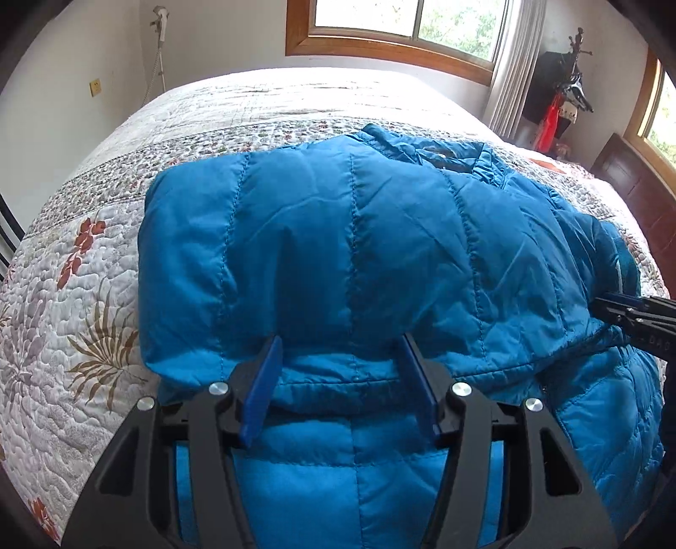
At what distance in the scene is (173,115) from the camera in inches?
16.11

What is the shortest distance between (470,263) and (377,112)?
390mm

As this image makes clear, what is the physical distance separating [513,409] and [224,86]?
33.85 inches

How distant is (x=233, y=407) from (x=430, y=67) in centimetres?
199.7

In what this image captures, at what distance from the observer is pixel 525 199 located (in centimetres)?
17.4

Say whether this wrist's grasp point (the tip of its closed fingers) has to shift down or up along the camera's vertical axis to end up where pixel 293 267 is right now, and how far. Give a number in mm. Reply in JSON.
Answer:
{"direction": "up", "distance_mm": 39}

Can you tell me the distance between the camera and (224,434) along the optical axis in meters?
0.06

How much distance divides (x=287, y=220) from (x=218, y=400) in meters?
0.09

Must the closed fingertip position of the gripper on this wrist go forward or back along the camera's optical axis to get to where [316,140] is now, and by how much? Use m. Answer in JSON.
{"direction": "forward", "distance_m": 0.164}

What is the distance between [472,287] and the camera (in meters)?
0.12

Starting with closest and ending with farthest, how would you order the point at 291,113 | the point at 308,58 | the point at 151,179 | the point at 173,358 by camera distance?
the point at 173,358 < the point at 151,179 < the point at 291,113 < the point at 308,58

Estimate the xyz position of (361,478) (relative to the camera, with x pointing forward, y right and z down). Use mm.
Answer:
(87, 9, 86)

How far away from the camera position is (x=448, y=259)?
126 mm

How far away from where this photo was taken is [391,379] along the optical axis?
10.6 centimetres

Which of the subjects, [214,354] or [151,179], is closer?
[214,354]

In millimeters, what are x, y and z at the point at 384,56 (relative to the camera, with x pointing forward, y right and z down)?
(1203, 287, -1423)

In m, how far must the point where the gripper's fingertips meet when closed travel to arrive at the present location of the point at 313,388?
0.03

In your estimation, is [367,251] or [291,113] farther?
[291,113]

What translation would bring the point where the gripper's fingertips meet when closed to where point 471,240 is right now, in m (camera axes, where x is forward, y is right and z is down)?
(0.003, 0.075, -0.056)

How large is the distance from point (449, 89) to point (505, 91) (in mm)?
435

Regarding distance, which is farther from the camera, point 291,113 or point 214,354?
point 291,113

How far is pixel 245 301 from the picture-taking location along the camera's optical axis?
0.11 m

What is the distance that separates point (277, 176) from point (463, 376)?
0.464 feet

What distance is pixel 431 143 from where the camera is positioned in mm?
286

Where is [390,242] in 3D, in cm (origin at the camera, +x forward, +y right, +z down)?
(12.5, 2.5, -1.7)

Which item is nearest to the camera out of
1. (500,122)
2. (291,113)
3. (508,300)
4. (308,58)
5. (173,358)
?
(173,358)

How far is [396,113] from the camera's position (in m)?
0.40
